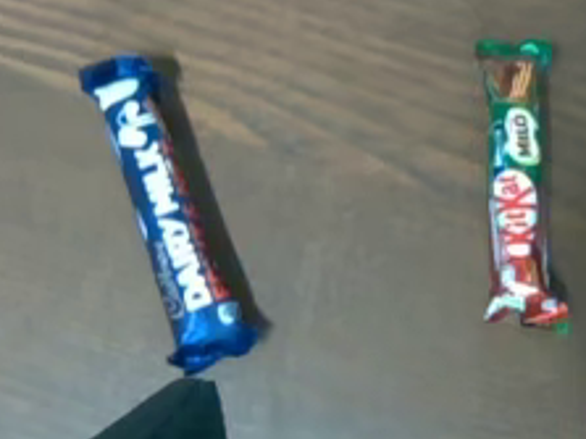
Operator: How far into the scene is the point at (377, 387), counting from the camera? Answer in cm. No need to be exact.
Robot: Relative to the camera, the point at (377, 387) sits at a depth of 37 cm.
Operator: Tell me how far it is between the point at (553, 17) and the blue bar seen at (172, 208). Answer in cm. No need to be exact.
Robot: A string stretched from the point at (553, 17) to the blue bar seen at (172, 208) would measure 21 cm.
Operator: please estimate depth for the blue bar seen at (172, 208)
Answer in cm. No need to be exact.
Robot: The camera is separated from the blue bar seen at (172, 208) by 37 cm.
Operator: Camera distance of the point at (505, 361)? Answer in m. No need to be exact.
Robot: The estimated depth of the point at (505, 361) from the camera is 0.37 m.
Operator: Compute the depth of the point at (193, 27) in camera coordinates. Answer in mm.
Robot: Measured from the camera, the point at (193, 27) is 426 mm away.
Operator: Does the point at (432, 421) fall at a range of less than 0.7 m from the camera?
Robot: Yes.
